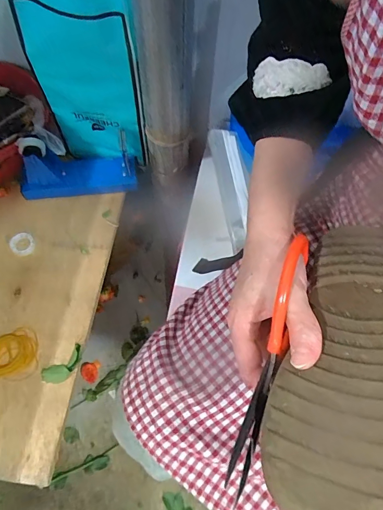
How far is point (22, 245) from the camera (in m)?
0.605
